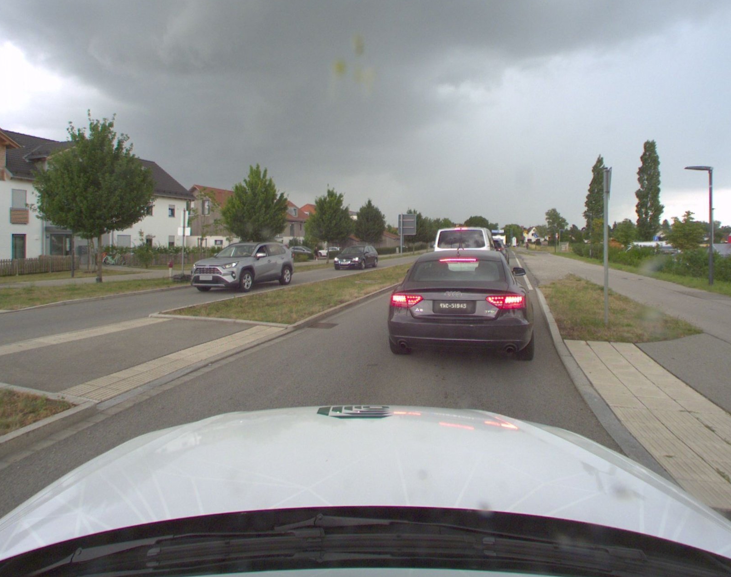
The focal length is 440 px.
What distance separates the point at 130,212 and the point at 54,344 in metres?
12.3

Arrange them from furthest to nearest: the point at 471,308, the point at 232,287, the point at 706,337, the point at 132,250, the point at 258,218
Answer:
the point at 132,250 > the point at 258,218 > the point at 232,287 > the point at 706,337 > the point at 471,308

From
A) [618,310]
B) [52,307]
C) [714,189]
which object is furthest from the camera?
[714,189]

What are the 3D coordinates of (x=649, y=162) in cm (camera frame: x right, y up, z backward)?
(4328, 1931, -6791)

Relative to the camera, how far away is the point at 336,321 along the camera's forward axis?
887 cm

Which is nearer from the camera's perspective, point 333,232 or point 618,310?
point 618,310

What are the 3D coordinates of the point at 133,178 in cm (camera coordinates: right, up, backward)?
(-950, 445, -1712)

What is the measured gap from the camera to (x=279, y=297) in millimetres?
11777

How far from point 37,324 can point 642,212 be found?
7896cm

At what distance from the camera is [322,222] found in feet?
127

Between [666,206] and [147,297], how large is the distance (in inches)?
3023

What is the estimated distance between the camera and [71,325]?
8443mm

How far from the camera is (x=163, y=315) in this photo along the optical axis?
910 centimetres

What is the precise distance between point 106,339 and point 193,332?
1.32 metres

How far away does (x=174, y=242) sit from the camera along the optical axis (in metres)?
40.9

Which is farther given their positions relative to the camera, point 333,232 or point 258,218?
point 333,232

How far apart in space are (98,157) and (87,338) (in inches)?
495

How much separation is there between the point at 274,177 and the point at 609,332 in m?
25.5

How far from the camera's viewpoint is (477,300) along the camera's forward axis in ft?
16.7

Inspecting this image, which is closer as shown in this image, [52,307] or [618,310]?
[618,310]

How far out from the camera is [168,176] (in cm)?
4312

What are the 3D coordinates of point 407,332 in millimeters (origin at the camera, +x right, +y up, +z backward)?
(471, -482, -5244)

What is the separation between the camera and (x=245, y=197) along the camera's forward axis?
27309 mm
